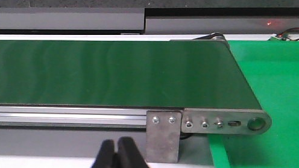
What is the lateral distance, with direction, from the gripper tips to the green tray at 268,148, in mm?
right by 161
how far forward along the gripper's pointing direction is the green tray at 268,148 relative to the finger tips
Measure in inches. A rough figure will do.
7
